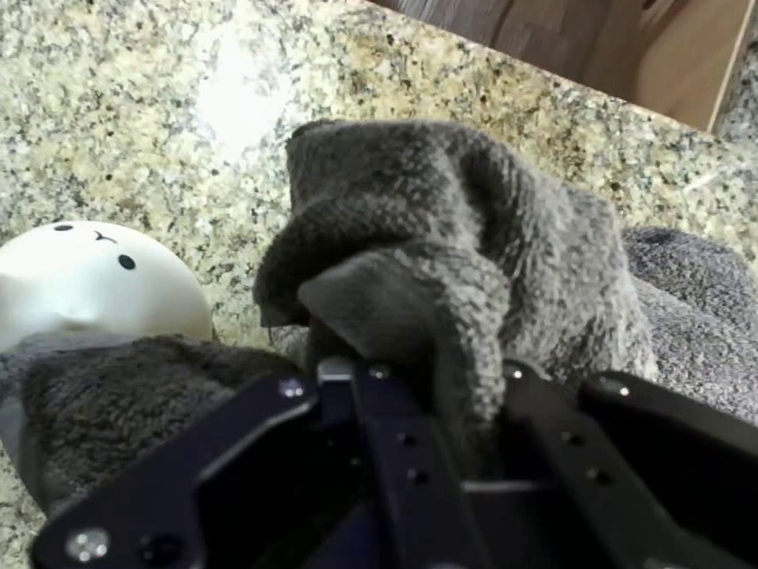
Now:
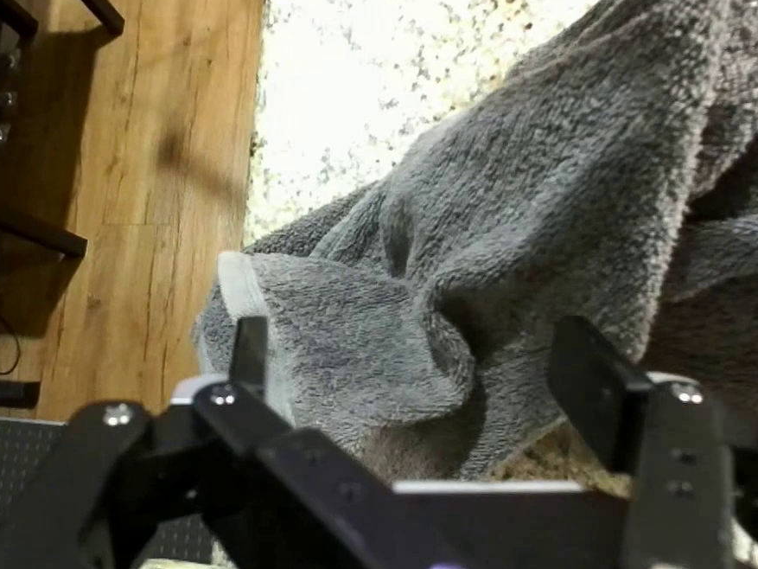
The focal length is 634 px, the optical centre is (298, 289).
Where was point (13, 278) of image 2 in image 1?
out of view
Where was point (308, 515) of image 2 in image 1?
on the gripper
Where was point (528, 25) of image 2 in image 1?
[111, 133]
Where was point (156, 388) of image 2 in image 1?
out of view
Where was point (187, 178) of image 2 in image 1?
hidden
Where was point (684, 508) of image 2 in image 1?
on the gripper
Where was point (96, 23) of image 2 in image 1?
out of view
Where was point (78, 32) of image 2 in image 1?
out of view
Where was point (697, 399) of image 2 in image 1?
on the gripper
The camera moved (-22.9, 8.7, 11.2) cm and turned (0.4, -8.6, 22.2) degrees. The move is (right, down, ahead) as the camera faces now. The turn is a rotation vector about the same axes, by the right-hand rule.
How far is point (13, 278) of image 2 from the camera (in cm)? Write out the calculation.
Match in image 1: out of view, so can't triangulate
Depth by eye: about 141.6 cm
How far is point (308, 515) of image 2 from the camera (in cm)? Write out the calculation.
Match in image 1: it moves with the camera, so can't triangulate
Depth by eye: about 8.4 cm
